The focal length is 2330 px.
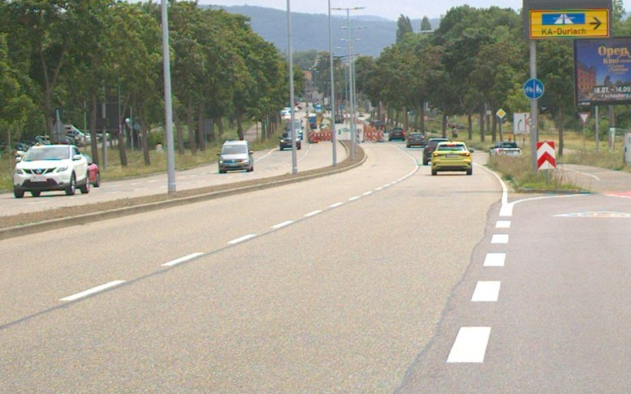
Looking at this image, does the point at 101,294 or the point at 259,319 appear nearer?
the point at 259,319

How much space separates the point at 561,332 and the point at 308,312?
116 inches

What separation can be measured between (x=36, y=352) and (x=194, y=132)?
1577 inches

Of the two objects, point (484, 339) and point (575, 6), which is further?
point (575, 6)

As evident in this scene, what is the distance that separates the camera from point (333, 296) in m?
22.3

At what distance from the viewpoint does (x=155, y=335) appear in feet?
58.9

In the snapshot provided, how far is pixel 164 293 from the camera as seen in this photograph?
22230 mm

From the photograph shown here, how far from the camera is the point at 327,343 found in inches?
675

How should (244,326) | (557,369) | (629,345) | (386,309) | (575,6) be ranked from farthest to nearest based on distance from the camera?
(575,6), (386,309), (244,326), (629,345), (557,369)

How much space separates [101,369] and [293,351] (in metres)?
1.72

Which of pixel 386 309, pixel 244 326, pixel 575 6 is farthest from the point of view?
pixel 575 6

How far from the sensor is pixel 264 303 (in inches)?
839

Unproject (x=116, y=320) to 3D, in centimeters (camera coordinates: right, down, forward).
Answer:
(-164, 101, 1945)

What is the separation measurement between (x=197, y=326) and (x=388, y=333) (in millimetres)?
1623

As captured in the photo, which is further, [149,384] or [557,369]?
[557,369]

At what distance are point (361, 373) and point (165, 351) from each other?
6.67ft

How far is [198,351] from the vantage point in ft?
54.5

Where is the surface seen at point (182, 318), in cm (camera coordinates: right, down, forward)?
(-110, 100, 1942)

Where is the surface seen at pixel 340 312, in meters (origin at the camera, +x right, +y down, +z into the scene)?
(0.21, 0.99, 20.28)

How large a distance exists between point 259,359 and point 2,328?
3507 mm

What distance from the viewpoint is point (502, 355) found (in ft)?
53.0

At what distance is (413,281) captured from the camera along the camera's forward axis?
967 inches

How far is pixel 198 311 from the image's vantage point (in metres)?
20.3
